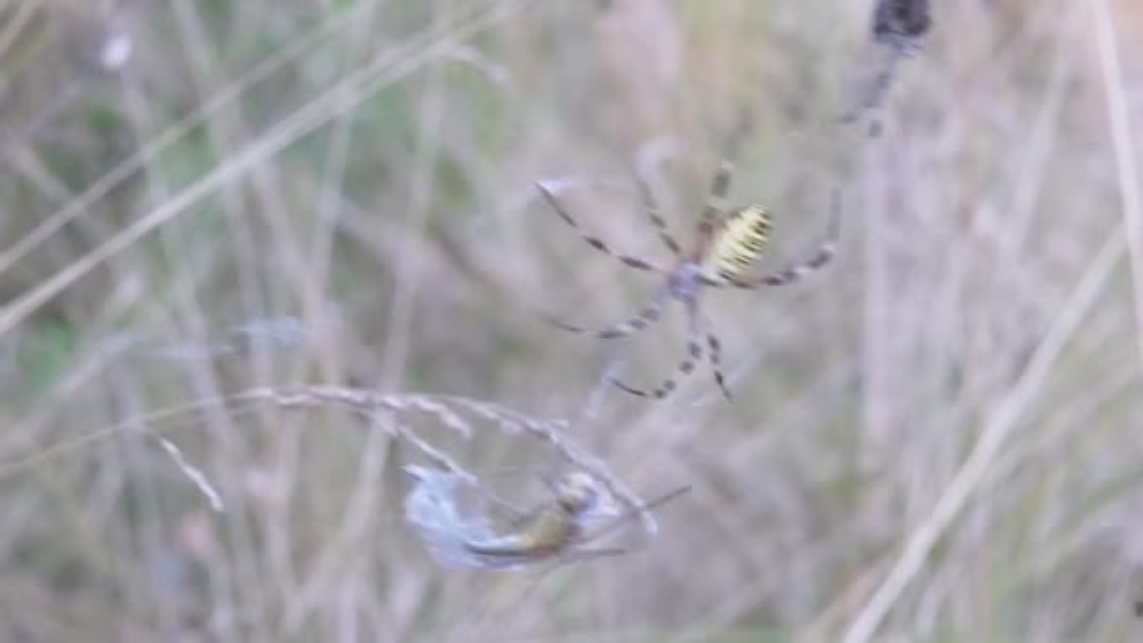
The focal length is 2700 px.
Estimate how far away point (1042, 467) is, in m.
0.42
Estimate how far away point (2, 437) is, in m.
0.42
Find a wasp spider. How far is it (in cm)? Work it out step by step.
Position in the image: (702, 264)
Opposite edges: (596, 335), (833, 196)
Size in pixels = sqrt((833 - 596)**2 + (335 - 196)**2) = 275 px
True size ~ 3.4 cm
Distance from the camera = focal length * true size / size in pixels = 2700 * 3.4 / 275 = 33.4 cm
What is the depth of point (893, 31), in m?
0.32
